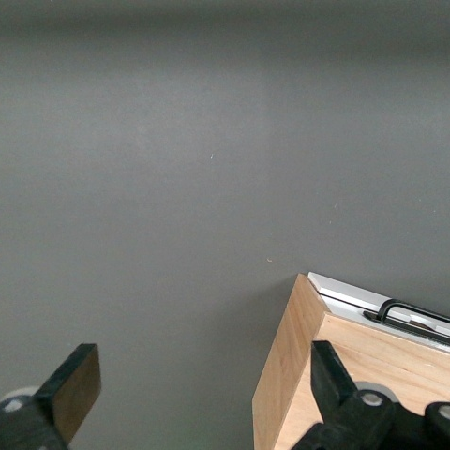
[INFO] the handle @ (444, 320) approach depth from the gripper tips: 0.311 metres
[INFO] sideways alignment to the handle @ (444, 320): right by 0.297 metres
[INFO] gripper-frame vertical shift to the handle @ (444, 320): down by 0.087 metres
